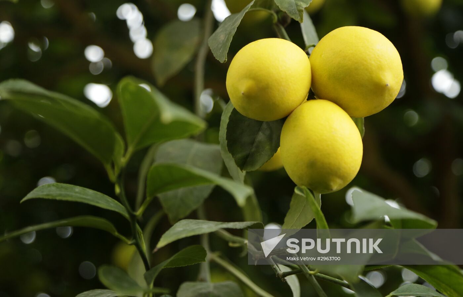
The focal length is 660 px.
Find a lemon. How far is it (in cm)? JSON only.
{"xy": [321, 146], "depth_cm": 48.9}
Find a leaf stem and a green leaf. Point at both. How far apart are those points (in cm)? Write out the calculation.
Leaf stem: at (132, 220), depth ≈ 50.8 cm
Green leaf: at (189, 179), depth ≈ 47.8 cm
Offset across the image ≈ 5.7 cm
Depth offset = 50.8 - 47.8 = 3.0 cm
Total distance = √(offset across the image² + depth offset²) = √(5.7² + 3.0²) = 6.4 cm
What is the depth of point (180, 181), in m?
0.48
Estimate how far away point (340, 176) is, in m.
0.50
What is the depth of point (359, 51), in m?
0.51
